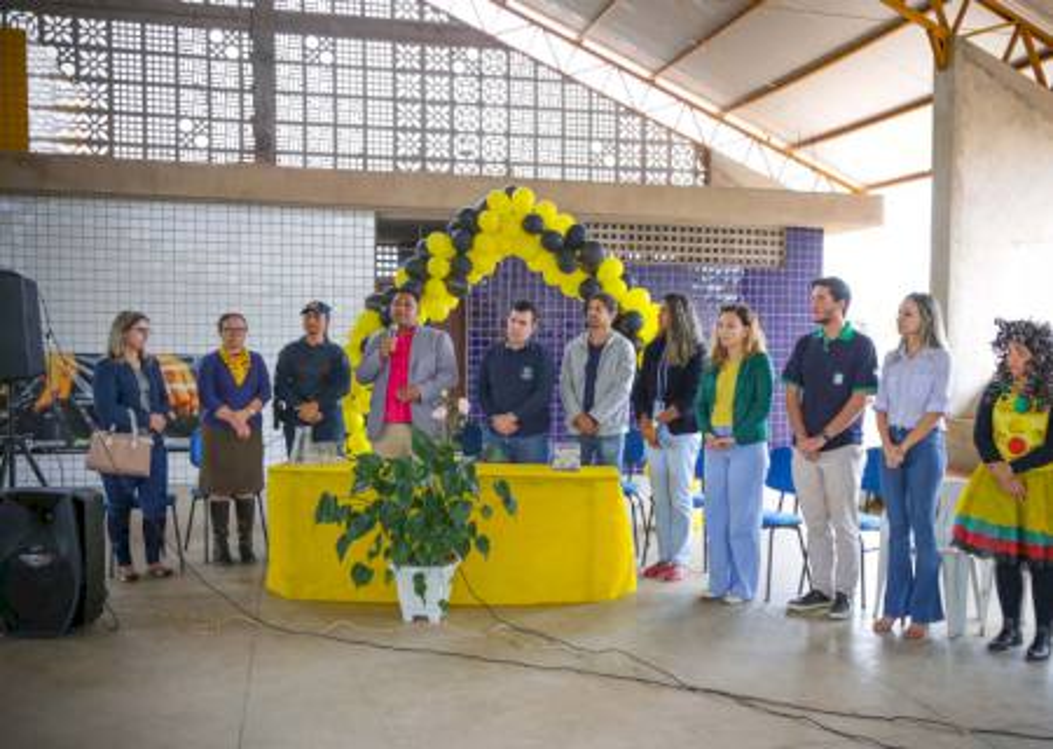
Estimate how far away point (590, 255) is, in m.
6.602
